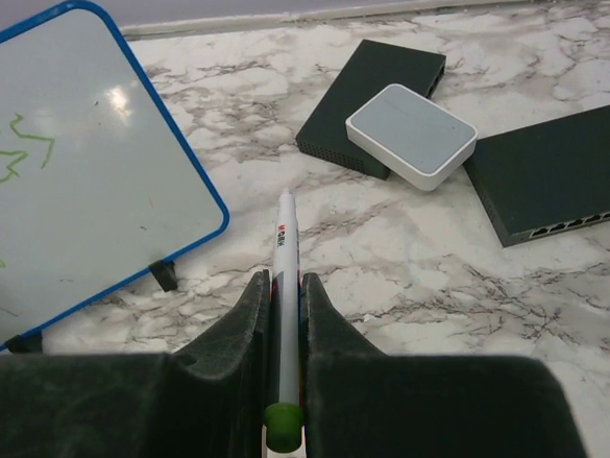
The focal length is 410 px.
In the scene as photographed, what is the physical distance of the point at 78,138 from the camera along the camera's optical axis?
0.314 metres

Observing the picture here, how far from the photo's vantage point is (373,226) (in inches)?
14.95

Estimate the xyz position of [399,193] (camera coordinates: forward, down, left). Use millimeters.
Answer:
(391, -34, -91)

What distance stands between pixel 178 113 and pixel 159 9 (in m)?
0.218

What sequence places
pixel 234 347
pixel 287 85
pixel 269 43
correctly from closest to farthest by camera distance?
pixel 234 347
pixel 287 85
pixel 269 43

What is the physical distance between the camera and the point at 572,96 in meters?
0.407

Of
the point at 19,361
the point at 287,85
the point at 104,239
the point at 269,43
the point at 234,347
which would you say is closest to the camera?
the point at 19,361

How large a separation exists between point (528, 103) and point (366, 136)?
18.3cm

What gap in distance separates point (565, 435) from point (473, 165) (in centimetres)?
36.6

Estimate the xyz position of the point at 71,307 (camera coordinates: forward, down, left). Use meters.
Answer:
(0.381, 0.073, 0.219)

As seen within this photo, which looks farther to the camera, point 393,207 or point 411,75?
point 411,75

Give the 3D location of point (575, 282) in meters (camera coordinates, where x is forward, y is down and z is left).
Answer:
(0.320, 0.042, -0.215)

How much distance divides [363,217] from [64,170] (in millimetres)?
256

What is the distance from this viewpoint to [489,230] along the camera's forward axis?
356 millimetres

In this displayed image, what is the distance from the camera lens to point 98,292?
381mm

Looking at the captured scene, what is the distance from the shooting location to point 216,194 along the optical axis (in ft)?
1.200

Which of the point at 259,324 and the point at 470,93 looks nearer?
the point at 259,324

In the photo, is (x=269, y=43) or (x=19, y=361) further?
(x=269, y=43)

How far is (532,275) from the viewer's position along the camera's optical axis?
32.9 centimetres

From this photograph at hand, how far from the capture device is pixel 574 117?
0.365 meters

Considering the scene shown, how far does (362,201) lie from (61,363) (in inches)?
14.58

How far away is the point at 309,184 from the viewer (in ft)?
1.372

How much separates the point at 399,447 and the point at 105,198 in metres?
0.356
